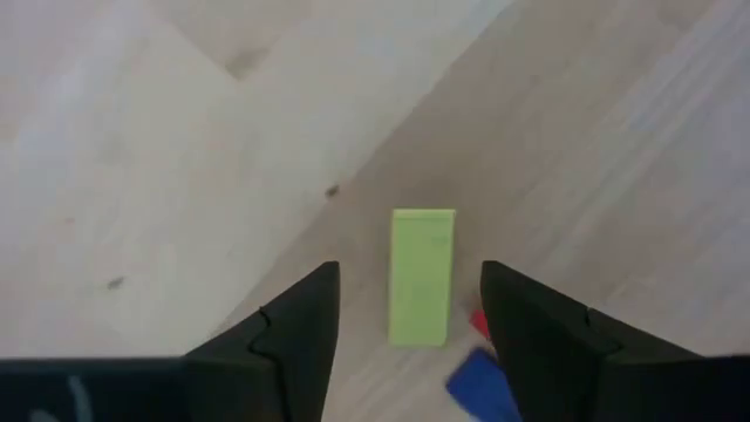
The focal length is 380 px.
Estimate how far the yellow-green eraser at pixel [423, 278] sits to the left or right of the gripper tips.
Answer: 0.6cm to the right
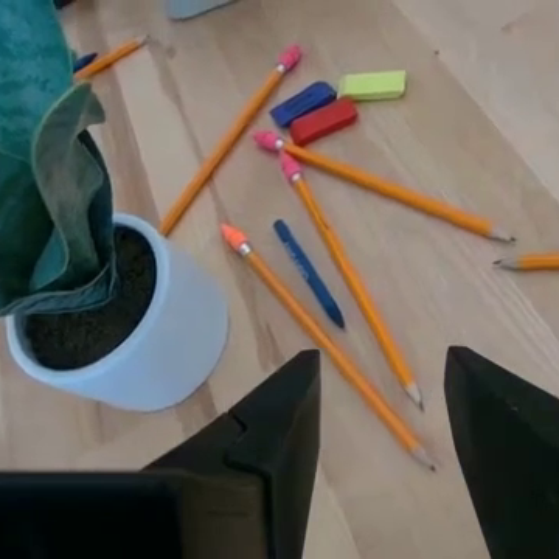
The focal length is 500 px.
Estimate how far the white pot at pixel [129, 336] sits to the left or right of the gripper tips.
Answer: 11.3cm to the left
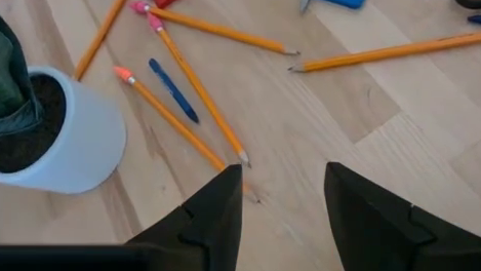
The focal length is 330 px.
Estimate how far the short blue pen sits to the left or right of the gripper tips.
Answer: 8.4cm to the left
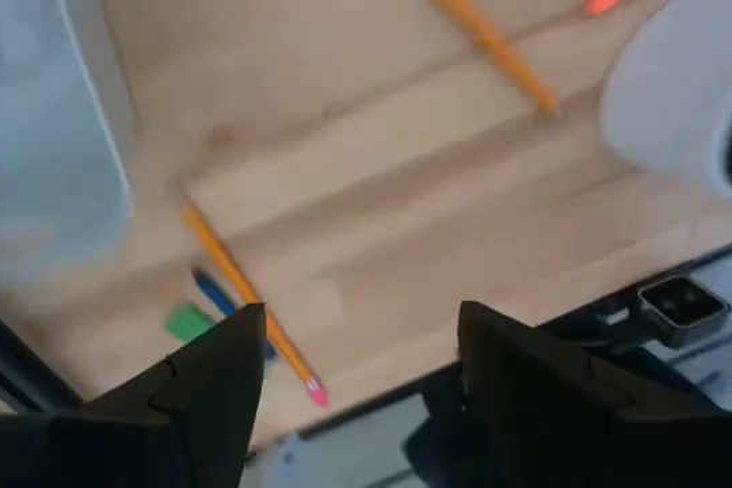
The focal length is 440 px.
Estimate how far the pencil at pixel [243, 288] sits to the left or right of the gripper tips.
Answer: 6.2cm to the left
